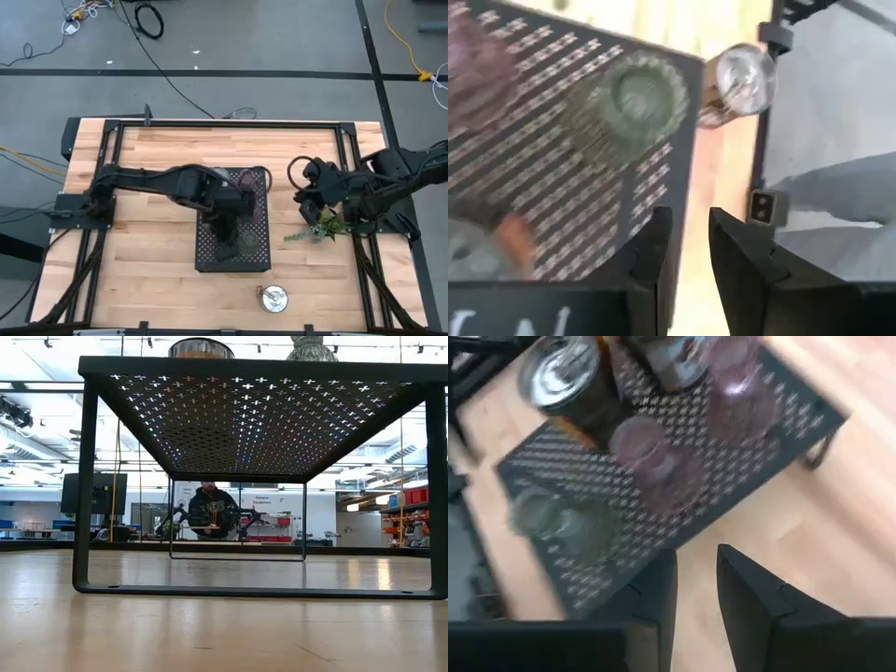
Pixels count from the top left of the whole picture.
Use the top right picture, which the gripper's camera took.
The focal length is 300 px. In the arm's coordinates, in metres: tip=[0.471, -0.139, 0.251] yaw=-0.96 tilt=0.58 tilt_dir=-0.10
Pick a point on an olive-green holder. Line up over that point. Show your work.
Olive-green holder: pixel (635, 94)
Going straight down, the gripper lands at: (615, 209)
Gap right in the picture: about -0.013 m (as if seen from straight overhead; perspective puts the point's pixel right of the landing spot)
Gap up in the picture: about 0.057 m
Picture right, in the arm's axes = (cos(yaw), sin(yaw)) = (cos(-0.96), sin(-0.96)) = (0.574, -0.819)
Picture up, in the arm's axes = (-sin(yaw), cos(yaw)) = (0.819, 0.574)
Move = gap right * picture right + gap up * picture up = -0.013 * (0.574, -0.819) + 0.057 * (0.819, 0.574) = (0.039, 0.043) m
Target = tip + move = (0.471, -0.139) + (0.039, 0.043) = (0.510, -0.096) m
Length of the move = sqrt(0.039^2 + 0.043^2) = 0.058 m
Lined up before the move (within 0.02 m)? 0.058 >= 0.02, so no
